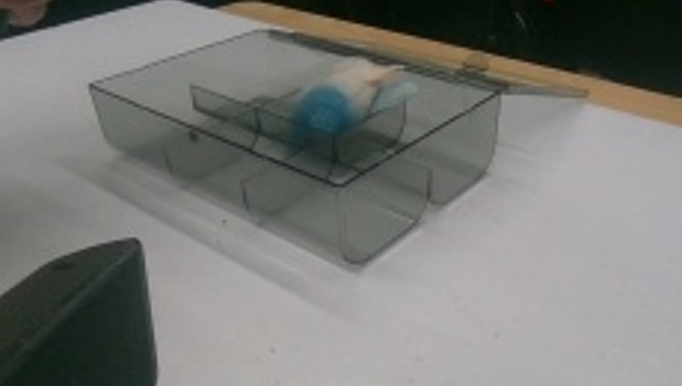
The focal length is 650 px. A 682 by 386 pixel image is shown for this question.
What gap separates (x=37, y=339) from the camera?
6.4 centimetres

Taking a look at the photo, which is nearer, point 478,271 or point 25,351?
point 25,351

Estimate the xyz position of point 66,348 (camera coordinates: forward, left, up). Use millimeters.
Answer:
(68, 28, -16)

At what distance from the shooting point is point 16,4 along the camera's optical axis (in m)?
0.294

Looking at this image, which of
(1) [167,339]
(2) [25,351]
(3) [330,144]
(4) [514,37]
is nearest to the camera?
(2) [25,351]

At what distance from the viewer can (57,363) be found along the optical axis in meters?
0.067

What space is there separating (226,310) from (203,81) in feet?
0.645

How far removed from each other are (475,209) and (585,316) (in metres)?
0.087

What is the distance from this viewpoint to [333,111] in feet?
1.117

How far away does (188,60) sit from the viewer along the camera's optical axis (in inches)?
15.76

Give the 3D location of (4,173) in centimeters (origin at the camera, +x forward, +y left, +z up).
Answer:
(36.9, 18.4, 1.0)

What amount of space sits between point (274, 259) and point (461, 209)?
96mm

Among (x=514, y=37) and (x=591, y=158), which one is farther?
(x=514, y=37)

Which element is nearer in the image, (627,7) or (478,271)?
(478,271)

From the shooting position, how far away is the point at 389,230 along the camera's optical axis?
0.287 meters

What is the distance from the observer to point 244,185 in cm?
29.7

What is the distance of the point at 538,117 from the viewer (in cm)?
40.9

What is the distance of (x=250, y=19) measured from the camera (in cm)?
63.0

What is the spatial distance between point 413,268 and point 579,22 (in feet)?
6.479

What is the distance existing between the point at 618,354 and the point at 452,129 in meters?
0.124

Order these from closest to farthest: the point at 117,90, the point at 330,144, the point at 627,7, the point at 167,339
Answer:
the point at 167,339, the point at 330,144, the point at 117,90, the point at 627,7

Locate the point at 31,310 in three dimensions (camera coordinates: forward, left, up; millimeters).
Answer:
(69, 32, -12)

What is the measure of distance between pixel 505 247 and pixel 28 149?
28.2 cm
